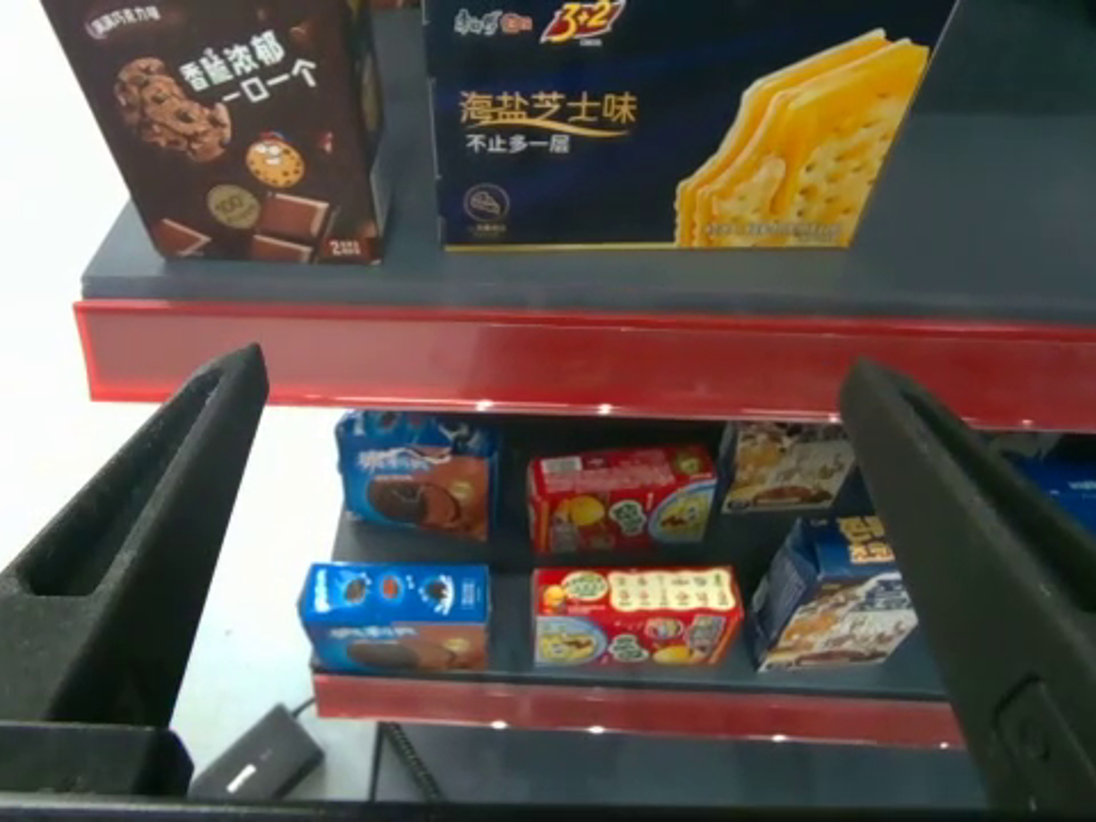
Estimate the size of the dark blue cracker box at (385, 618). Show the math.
Actual span: about 13.2 cm
Edge pixels: (302, 618), (487, 618)
Span in pixels = 487 - 302 = 185 px
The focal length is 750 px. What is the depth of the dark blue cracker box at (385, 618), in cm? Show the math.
Distance from the camera = focal length * actual span / span in pixels = 750 * 13.2 / 185 = 53.5 cm
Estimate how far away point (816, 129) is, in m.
0.251
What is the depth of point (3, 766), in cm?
6.3
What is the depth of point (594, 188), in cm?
26.9
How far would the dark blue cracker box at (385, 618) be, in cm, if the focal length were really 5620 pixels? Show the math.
Distance from the camera = focal length * actual span / span in pixels = 5620 * 13.2 / 185 = 401.0 cm
